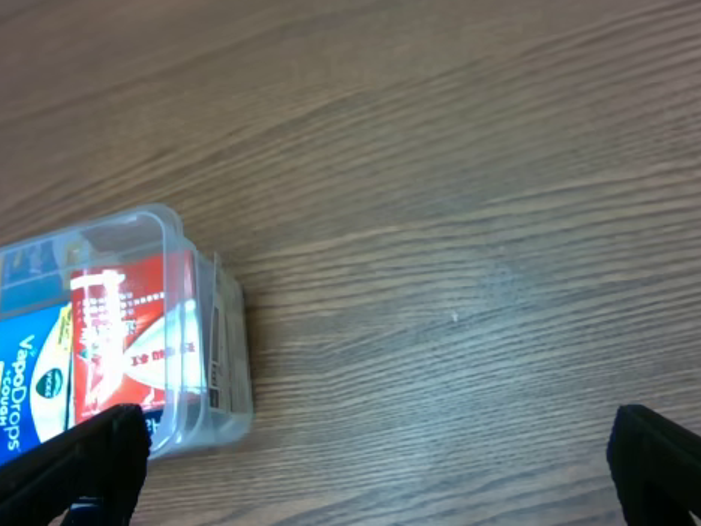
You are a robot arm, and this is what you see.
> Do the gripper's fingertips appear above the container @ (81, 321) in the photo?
no
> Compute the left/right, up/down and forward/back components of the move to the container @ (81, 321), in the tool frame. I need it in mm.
167 mm to the left, 79 mm down, 163 mm forward
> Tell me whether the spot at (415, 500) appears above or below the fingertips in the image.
below
